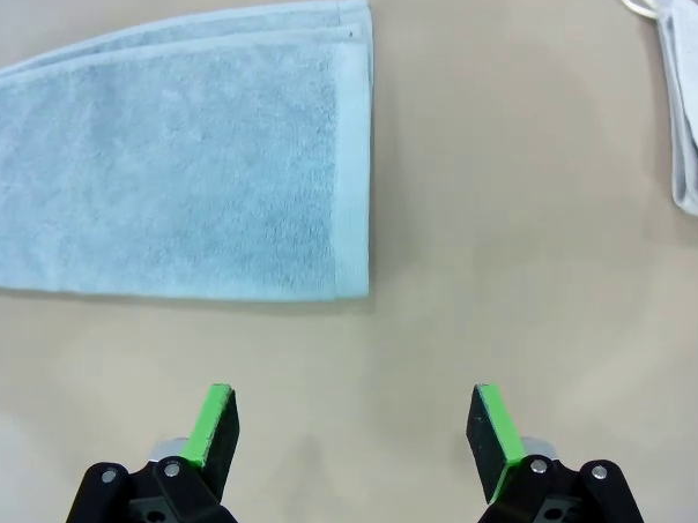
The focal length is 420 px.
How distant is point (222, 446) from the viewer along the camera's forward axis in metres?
0.112

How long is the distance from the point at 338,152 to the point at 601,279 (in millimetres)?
182

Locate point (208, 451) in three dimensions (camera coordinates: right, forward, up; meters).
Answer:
(-0.038, 0.102, -0.052)

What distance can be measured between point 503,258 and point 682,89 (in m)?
0.191

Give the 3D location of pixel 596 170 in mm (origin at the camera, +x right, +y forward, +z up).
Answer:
(155, 227, 58)

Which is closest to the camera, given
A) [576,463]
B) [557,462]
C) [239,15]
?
[557,462]

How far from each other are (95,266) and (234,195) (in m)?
0.108

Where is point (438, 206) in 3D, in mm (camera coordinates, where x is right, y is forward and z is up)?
(50, 232, 31)

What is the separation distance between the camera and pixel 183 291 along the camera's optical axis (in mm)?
235

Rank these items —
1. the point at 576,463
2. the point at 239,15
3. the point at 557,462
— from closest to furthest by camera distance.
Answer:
the point at 557,462, the point at 239,15, the point at 576,463

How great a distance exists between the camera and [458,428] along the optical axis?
0.811 ft

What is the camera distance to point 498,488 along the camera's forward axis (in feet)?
0.311

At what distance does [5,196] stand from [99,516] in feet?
0.916

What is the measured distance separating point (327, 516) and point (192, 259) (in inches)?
7.84

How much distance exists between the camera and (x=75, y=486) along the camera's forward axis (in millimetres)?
264

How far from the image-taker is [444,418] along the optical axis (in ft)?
0.809

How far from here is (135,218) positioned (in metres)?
0.234

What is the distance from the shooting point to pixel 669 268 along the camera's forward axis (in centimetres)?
23.3

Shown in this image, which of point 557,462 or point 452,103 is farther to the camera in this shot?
point 452,103

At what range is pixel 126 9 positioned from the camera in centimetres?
21.8

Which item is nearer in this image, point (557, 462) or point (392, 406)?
point (557, 462)

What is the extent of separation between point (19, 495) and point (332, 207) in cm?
41.3
